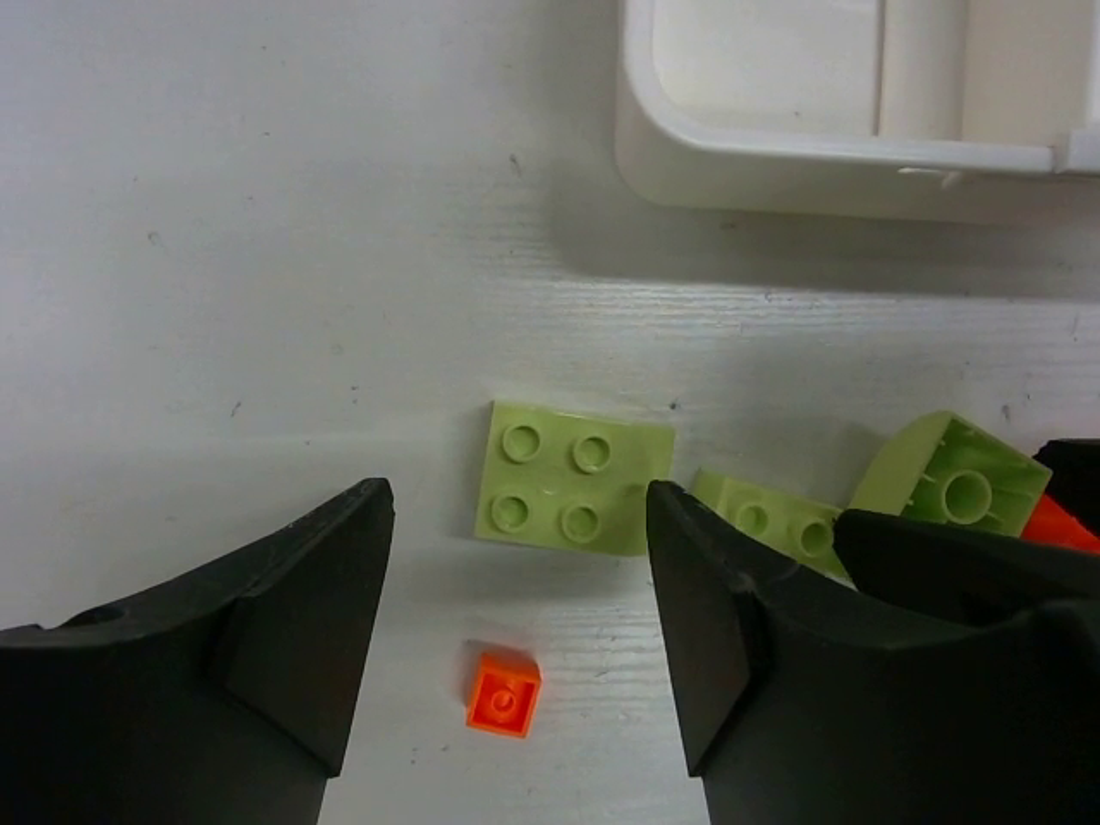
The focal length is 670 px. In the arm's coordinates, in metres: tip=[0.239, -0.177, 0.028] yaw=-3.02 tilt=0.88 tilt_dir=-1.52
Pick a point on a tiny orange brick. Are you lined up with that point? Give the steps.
Tiny orange brick: pixel (502, 690)
Going straight down, the gripper lands at: (527, 493)
Error right in the picture ≈ -0.006 m
Error up in the picture ≈ -0.050 m
Picture right, in the arm's axes = (cos(yaw), sin(yaw)) = (cos(-3.02), sin(-3.02)) = (-0.993, -0.121)
Picture up, in the arm's axes = (-sin(yaw), cos(yaw)) = (0.121, -0.993)
Move = error right * picture right + error up * picture up = -0.006 * (-0.993, -0.121) + (-0.050) * (0.121, -0.993) = (0.000, 0.050) m
Goal = tip + move = (0.239, -0.177) + (0.000, 0.050) = (0.239, -0.127) m
Length of the move = sqrt(0.000^2 + 0.050^2) = 0.050 m
Lined up (within 0.02 m)? 0.050 >= 0.02, so no
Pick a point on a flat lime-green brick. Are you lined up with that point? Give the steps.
Flat lime-green brick: pixel (571, 480)
Going straight down, the gripper lands at: (527, 493)
Error right in the picture ≈ 0.010 m
Error up in the picture ≈ 0.003 m
Picture right, in the arm's axes = (cos(yaw), sin(yaw)) = (cos(-3.02), sin(-3.02)) = (-0.993, -0.121)
Picture up, in the arm's axes = (-sin(yaw), cos(yaw)) = (0.121, -0.993)
Move = error right * picture right + error up * picture up = 0.010 * (-0.993, -0.121) + 0.003 * (0.121, -0.993) = (-0.010, -0.004) m
Goal = tip + move = (0.239, -0.177) + (-0.010, -0.004) = (0.229, -0.181) m
Length of the move = sqrt((-0.010)^2 + (-0.004)^2) = 0.011 m
Lined up (within 0.02 m)? 0.011 < 0.02, so yes
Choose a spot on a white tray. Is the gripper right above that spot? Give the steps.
White tray: pixel (825, 145)
Going straight down, the gripper lands at: (527, 493)
Error right in the picture ≈ 0.049 m
Error up in the picture ≈ 0.064 m
Picture right, in the arm's axes = (cos(yaw), sin(yaw)) = (cos(-3.02), sin(-3.02)) = (-0.993, -0.121)
Picture up, in the arm's axes = (-sin(yaw), cos(yaw)) = (0.121, -0.993)
Move = error right * picture right + error up * picture up = 0.049 * (-0.993, -0.121) + 0.064 * (0.121, -0.993) = (-0.041, -0.069) m
Goal = tip + move = (0.239, -0.177) + (-0.041, -0.069) = (0.198, -0.246) m
Length of the move = sqrt((-0.041)^2 + (-0.069)^2) = 0.080 m
Lined up (within 0.02 m)? 0.080 >= 0.02, so no
